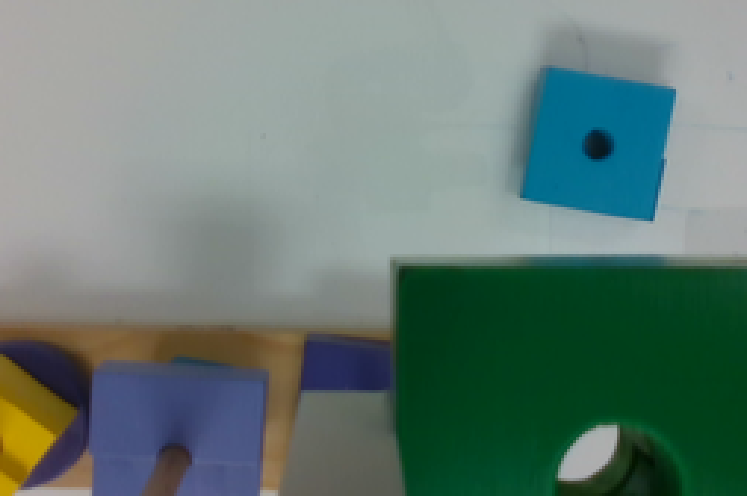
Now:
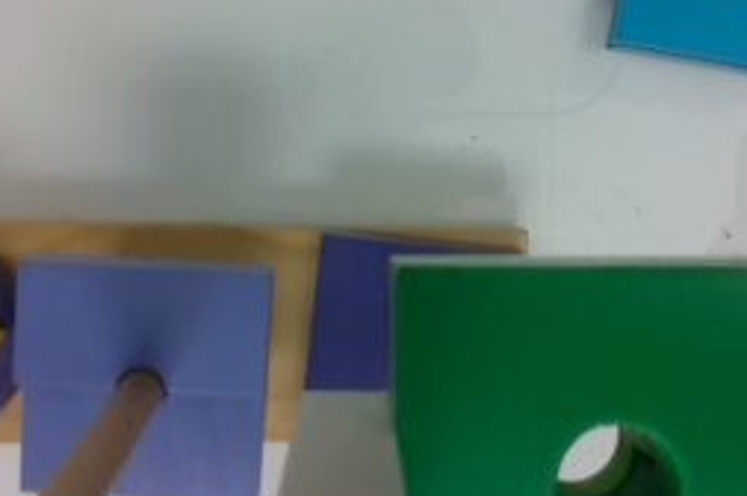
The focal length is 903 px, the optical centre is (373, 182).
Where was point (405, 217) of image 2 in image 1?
[370, 321]
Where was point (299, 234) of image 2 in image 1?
[290, 336]
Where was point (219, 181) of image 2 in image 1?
[232, 294]
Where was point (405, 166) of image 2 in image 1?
[370, 283]
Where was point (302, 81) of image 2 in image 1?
[293, 220]
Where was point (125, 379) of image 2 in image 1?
[164, 452]
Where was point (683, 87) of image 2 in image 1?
[577, 226]
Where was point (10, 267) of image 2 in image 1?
[80, 361]
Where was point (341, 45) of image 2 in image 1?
[322, 194]
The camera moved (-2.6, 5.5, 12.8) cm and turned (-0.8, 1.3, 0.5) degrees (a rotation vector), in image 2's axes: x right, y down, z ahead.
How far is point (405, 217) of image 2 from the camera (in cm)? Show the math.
Match in image 1: (370, 321)
Lens distortion: small
With the camera's turn undone = (370, 321) rotated by (0.8, -1.3, -0.5) degrees = (351, 308)
Parallax in y = 308 − 217 = 91 px
Pixels from centre = 308 − 182 = 126 px
Depth = (focal length × move down − pixels from centre × move ahead) / parallax = (903 × 5.5 − 126 × 12.8) / 91 = (4966.5 − 1612.8) / 91 = 3353.7 / 91 = 36.9 cm
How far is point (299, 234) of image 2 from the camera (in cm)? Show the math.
Match in image 1: (290, 336)
Lens distortion: small
With the camera's turn undone = (290, 336) rotated by (0.8, -1.3, -0.5) degrees = (271, 324)
Parallax in y = 324 − 234 = 90 px
Pixels from centre = 324 − 182 = 142 px
Depth = (focal length × move down − pixels from centre × move ahead) / parallax = (903 × 5.5 − 142 × 12.8) / 90 = (4966.5 − 1817.6) / 90 = 3148.9 / 90 = 35.0 cm
